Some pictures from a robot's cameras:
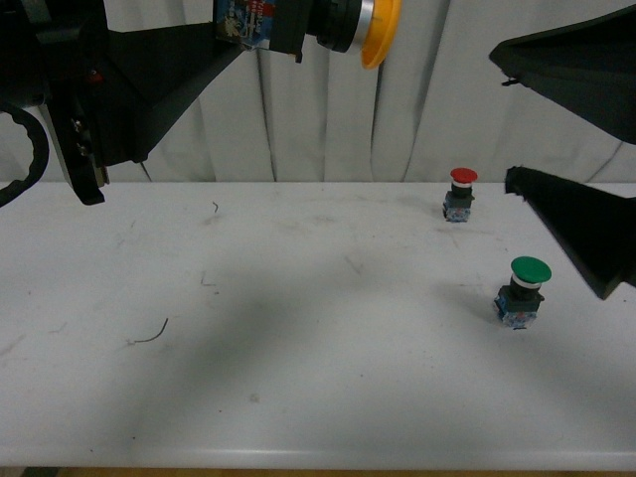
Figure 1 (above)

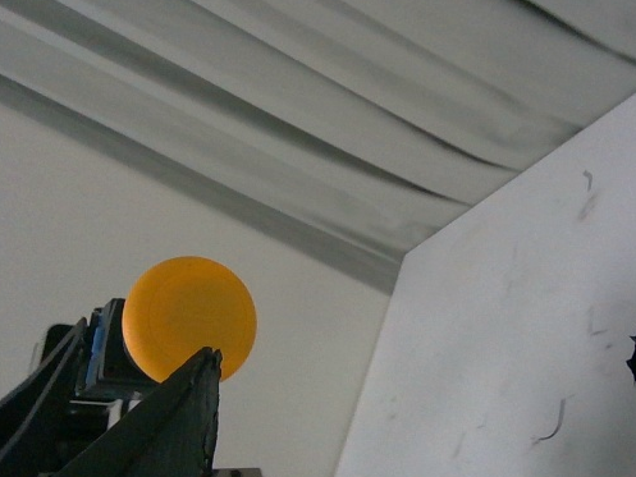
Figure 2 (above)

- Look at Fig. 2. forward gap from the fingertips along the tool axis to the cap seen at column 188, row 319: 3.7cm
